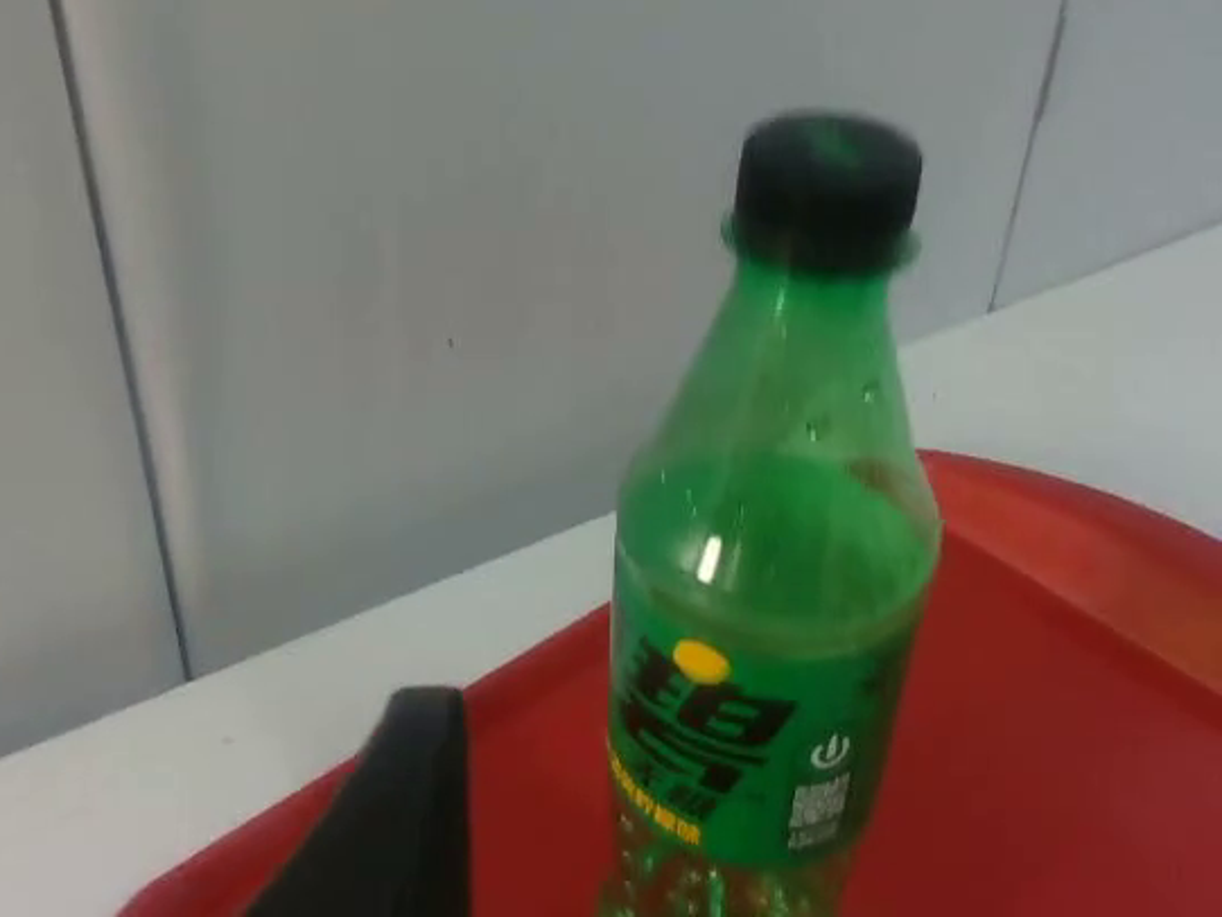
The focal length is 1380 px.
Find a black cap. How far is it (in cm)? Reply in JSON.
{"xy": [827, 184], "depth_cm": 22.1}
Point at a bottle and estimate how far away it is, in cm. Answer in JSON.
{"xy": [778, 538], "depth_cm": 25.1}
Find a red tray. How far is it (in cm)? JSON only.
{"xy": [1053, 782], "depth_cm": 42.7}
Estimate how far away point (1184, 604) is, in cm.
46.9
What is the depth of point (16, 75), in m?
0.359
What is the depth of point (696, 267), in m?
0.537
